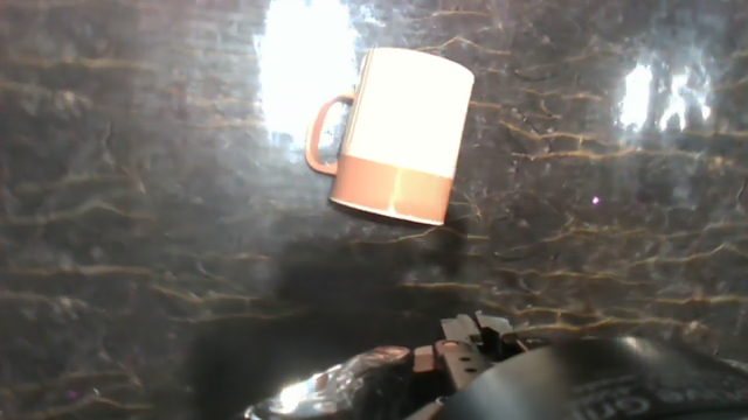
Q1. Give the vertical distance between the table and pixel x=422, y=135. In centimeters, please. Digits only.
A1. 7.4

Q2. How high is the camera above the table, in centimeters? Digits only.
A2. 41.0

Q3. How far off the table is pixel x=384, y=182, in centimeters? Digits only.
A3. 7.4

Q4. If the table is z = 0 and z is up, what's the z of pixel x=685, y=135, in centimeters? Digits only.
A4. 0.0

